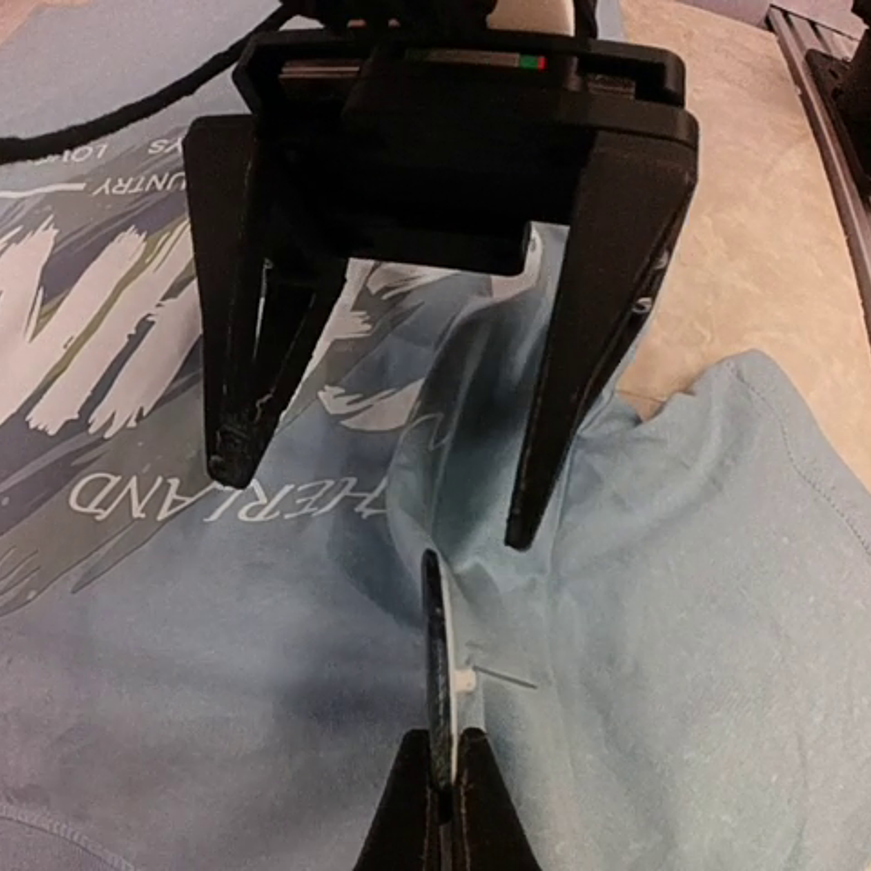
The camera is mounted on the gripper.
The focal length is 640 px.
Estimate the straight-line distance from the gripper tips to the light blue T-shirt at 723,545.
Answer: It measures 12.7cm.
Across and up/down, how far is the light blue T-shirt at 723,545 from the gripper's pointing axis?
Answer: Move 8.9cm right and 2.4cm down.
